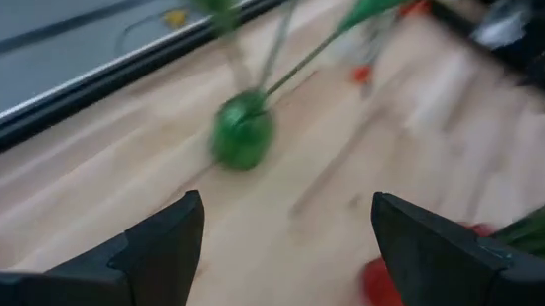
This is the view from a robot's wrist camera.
Side to side, the width of the green vase is about 2.4 inches.
The range from the camera to the green vase is 12.0 inches.
